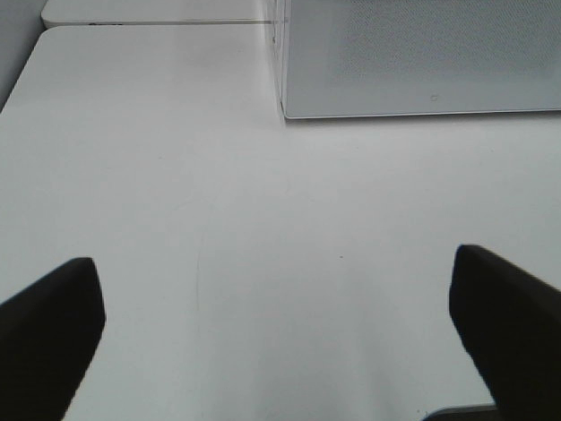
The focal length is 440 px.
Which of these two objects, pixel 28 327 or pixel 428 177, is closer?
pixel 28 327

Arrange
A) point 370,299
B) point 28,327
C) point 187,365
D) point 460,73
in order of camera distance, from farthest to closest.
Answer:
1. point 460,73
2. point 370,299
3. point 187,365
4. point 28,327

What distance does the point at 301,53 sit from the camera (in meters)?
0.46

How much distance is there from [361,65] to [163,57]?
0.30 m

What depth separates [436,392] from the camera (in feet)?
1.16

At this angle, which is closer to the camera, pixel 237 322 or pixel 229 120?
pixel 237 322

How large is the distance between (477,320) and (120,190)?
424mm

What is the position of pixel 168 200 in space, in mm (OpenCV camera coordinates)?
(-118, -11, 464)

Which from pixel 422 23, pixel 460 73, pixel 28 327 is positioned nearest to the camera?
pixel 28 327

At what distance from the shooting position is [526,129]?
54.5 cm

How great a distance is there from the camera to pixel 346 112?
533 millimetres

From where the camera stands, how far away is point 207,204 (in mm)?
462

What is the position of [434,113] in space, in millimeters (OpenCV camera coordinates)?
(190, -121, 546)

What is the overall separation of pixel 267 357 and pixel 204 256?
11.3cm

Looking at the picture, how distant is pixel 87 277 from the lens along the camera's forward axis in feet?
0.37

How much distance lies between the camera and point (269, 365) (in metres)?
0.36

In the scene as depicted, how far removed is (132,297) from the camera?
0.40m

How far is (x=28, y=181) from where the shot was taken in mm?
476

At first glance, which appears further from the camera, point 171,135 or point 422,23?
point 171,135

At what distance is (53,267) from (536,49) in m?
0.55

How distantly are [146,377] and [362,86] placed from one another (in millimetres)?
370

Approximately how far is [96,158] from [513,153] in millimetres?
481

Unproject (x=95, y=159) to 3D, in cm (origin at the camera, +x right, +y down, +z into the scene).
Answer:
(-20.9, -5.7, 49.9)
